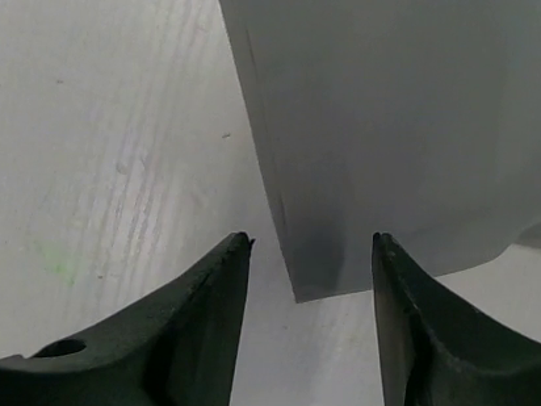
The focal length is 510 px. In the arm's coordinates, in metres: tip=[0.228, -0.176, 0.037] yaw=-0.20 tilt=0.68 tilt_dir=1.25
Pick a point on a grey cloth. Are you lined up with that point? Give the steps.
Grey cloth: pixel (491, 33)
Spot straight below the gripper: (307, 211)
Error right in the image ≈ 0.064 m
Error up in the image ≈ 0.062 m
Image right, in the arm's axes = (cos(yaw), sin(yaw)) = (cos(-0.20), sin(-0.20)) = (0.980, -0.199)
Image up, in the arm's axes = (-sin(yaw), cos(yaw)) = (0.199, 0.980)
Move = error right · image right + error up · image up = 0.064 · (0.980, -0.199) + 0.062 · (0.199, 0.980) = (0.075, 0.048) m
Target = tip + move = (0.228, -0.176) + (0.075, 0.048) = (0.303, -0.128) m
Length of the move = √(0.075² + 0.048²) = 0.089 m
Lined up (within 0.02 m)? 0.089 ≥ 0.02, so no
